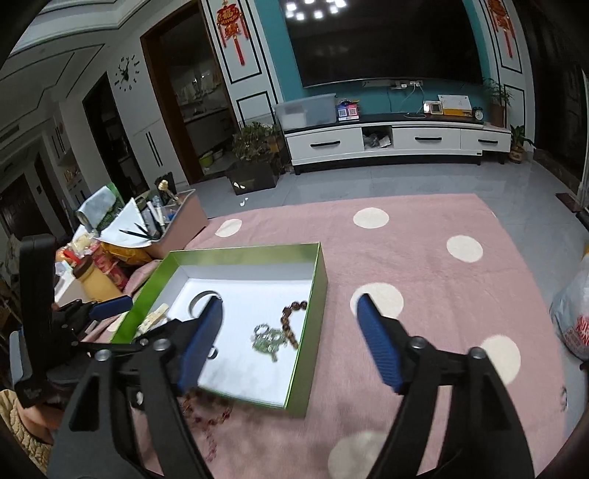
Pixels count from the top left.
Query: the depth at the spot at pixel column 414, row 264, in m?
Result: Around 0.31 m.
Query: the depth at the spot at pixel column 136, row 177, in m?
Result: Around 3.28 m.
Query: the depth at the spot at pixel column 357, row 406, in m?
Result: Around 0.18 m.
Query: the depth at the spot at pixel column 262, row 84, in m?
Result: Around 1.66 m.
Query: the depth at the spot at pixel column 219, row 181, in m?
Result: Around 2.34 m.
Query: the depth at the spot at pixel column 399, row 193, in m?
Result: Around 1.32 m.
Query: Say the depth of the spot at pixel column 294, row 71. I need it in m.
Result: Around 1.55 m.
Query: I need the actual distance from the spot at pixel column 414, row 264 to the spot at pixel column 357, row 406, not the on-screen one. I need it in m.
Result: Around 0.22 m.
